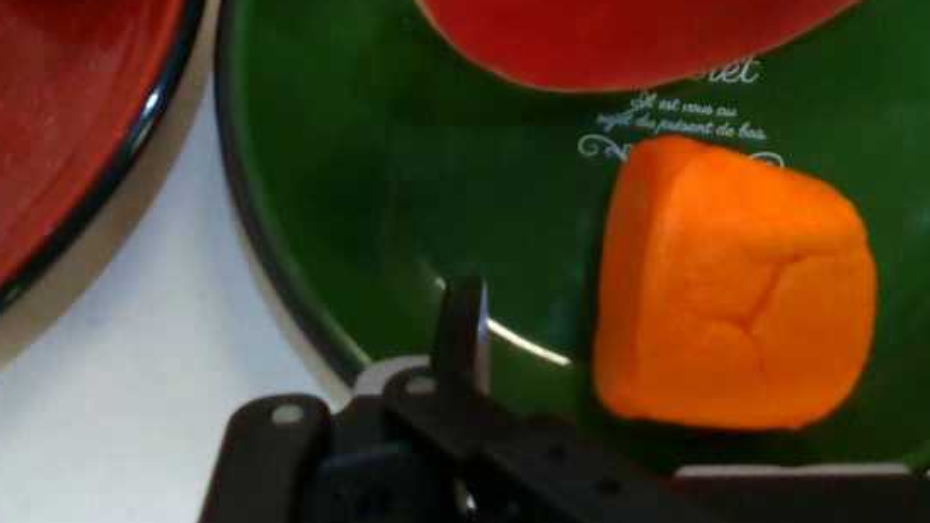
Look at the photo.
The red plate at pixel 62,94 sits, compared with the orange block-shaped fruit at pixel 734,288, to the left in the photo.
In this photo, the way the orange block-shaped fruit at pixel 734,288 must go, left or right, to reach the dark green plate at pixel 404,160 is left.
The vertical direction in the picture that takes the orange block-shaped fruit at pixel 734,288 to the dark green plate at pixel 404,160 is up.
The way the orange block-shaped fruit at pixel 734,288 must go, vertically in the frame, to land at the red plate at pixel 62,94 is up.
